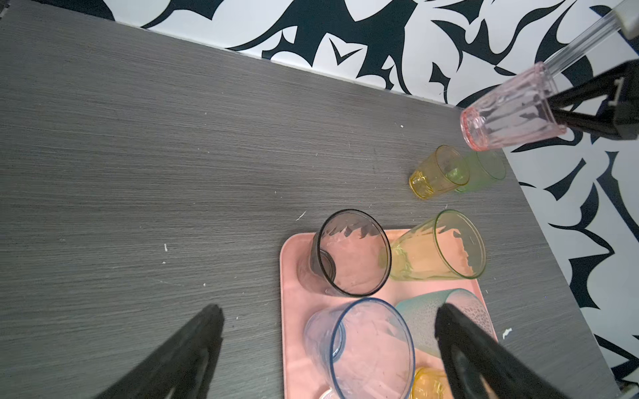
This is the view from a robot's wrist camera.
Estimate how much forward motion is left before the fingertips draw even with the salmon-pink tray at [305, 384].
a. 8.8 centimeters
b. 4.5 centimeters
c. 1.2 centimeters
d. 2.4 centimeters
a
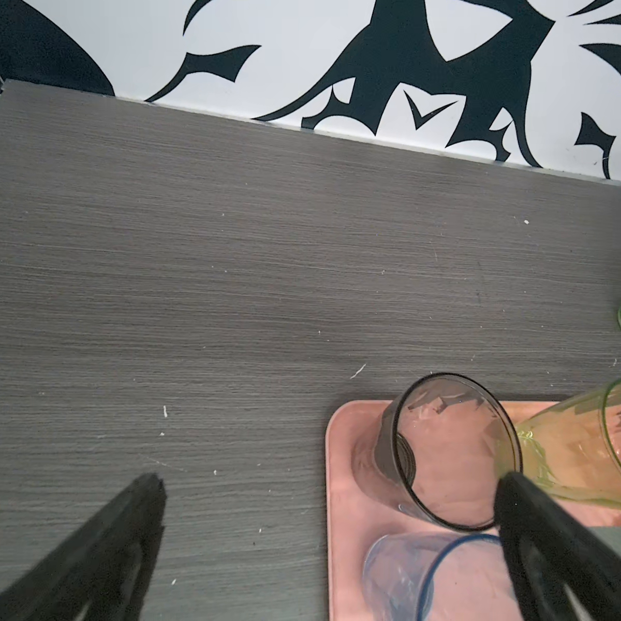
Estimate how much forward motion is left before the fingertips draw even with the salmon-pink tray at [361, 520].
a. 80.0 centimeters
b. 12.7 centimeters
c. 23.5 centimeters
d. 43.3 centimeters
b
